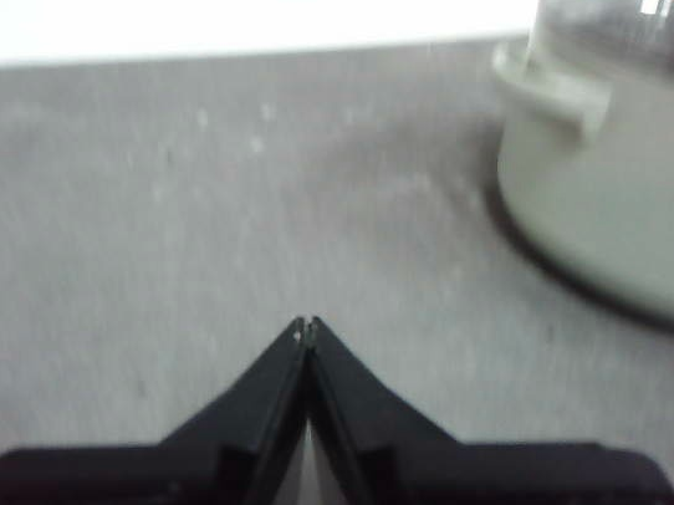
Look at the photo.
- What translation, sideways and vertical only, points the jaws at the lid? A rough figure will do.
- Right: 9 in / up: 3 in
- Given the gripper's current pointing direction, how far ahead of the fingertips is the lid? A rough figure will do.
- 12 in
